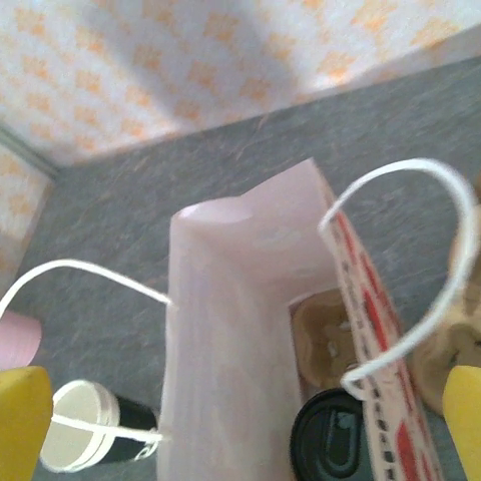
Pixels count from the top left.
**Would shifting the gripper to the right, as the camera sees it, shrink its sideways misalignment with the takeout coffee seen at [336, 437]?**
Yes

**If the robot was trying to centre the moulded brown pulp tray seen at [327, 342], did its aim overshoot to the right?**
No

